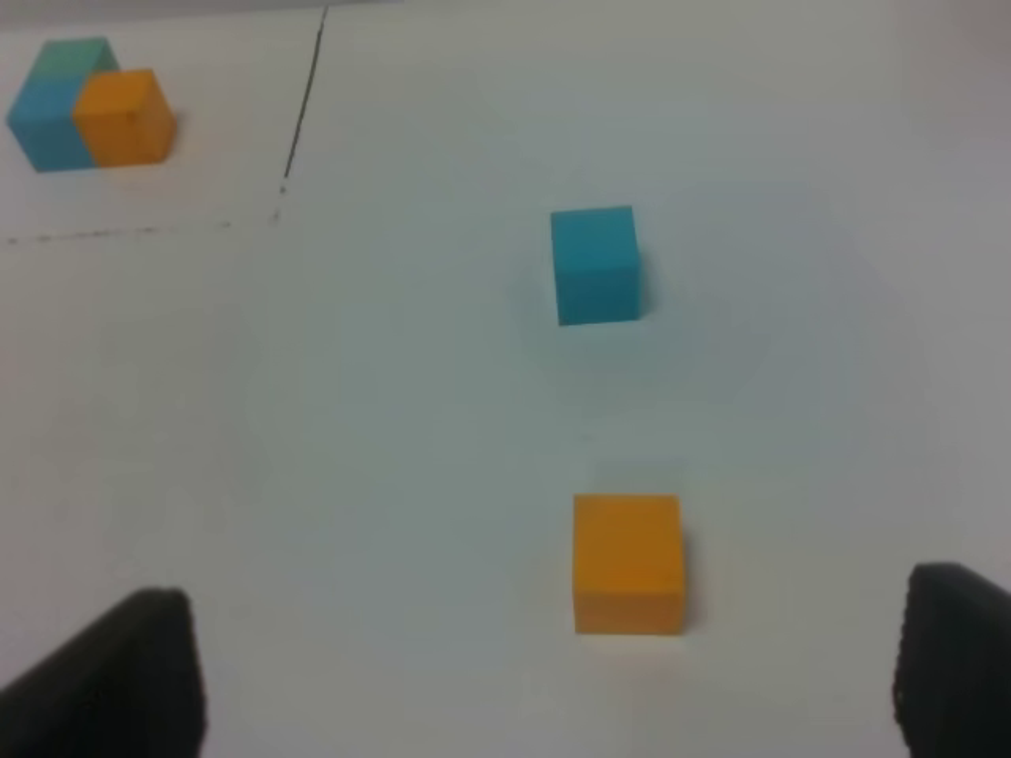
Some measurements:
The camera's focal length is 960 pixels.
Which direction, left or right from the camera's perspective, does the orange cube at (626, 536) travel if someone pushes it directly toward the teal-green cube at (65, 59)? -> Left
Compared with the teal-green cube at (65, 59), which side edge of the frame is the blue block at (597, 264) closer to, right or left? -> Right
Ranking the objects by how close they appear to the image's bottom edge, closest first, does the teal-green cube at (65, 59) rank above the blue block at (597, 264)? -> No
